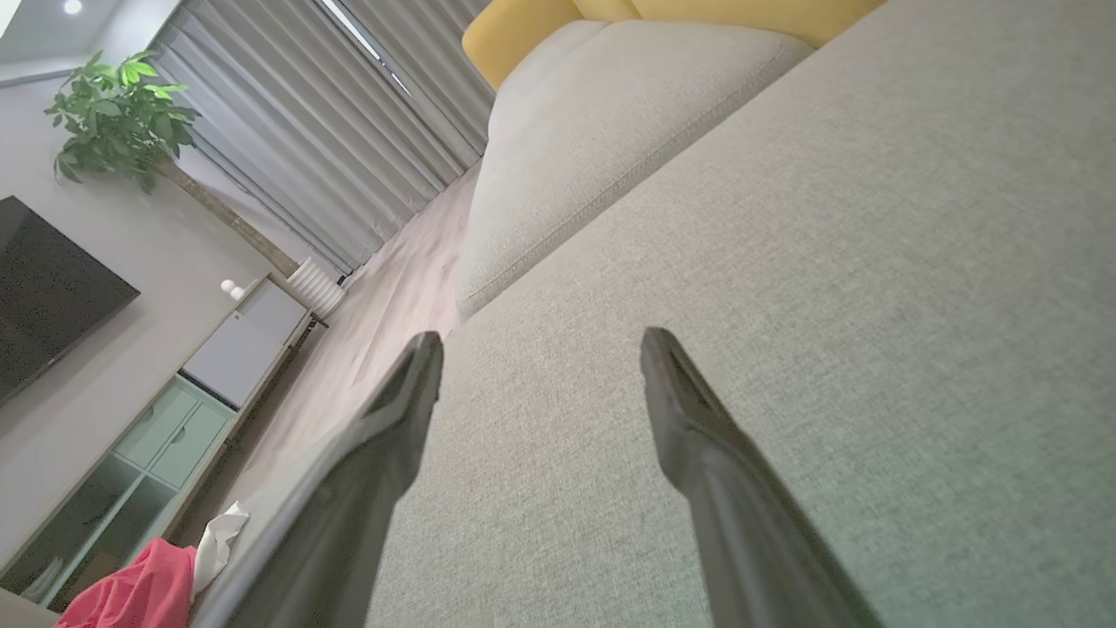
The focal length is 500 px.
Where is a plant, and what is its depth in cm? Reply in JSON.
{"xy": [123, 110], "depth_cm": 267.0}
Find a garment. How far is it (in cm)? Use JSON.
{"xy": [138, 589], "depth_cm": 41.8}
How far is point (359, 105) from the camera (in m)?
3.509
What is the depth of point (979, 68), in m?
0.239
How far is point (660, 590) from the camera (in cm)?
17.4
